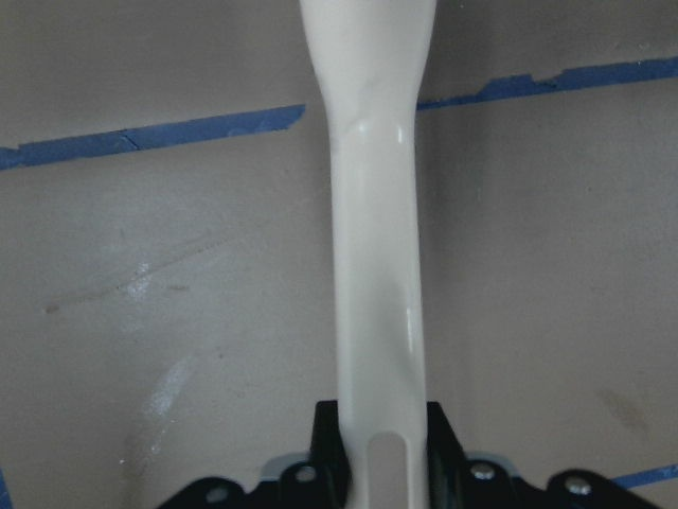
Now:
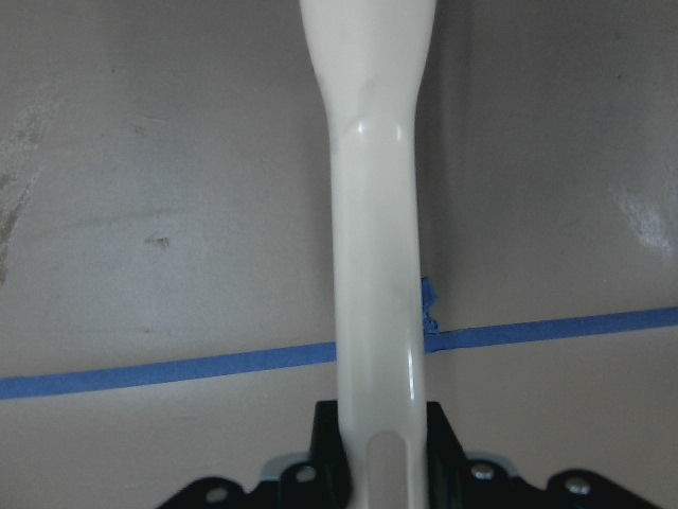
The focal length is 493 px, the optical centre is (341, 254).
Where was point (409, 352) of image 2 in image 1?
moved
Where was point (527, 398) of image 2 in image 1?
out of view
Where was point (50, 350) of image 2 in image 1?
out of view
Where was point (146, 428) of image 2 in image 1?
out of view
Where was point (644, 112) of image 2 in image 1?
[618, 336]
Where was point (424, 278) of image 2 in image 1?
hidden
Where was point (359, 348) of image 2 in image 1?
moved
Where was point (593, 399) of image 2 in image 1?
out of view
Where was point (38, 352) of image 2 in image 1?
out of view
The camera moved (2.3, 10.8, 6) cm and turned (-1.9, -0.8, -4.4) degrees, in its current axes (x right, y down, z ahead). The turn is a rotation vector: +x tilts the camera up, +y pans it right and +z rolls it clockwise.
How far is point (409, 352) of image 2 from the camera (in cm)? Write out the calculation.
Same point in image 1: it moved, so can't triangulate
Estimated depth ≈ 12.6 cm
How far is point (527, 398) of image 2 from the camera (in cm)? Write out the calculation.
Same point in image 1: out of view, so can't triangulate
Estimated depth ≈ 24.2 cm
